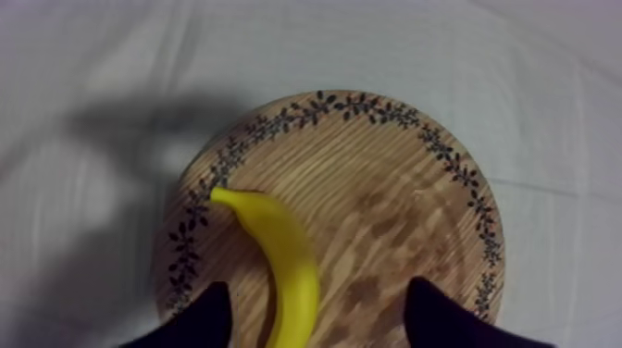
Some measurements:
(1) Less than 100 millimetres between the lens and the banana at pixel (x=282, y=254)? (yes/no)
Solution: No.
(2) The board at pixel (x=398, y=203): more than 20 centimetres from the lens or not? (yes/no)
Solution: Yes.
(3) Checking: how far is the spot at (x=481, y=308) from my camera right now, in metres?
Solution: 0.309 metres.
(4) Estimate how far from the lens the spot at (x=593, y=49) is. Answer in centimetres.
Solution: 41.6 centimetres.
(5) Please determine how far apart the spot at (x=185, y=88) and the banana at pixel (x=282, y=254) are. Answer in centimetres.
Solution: 16.9 centimetres.
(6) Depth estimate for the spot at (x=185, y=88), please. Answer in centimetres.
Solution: 30.1 centimetres.
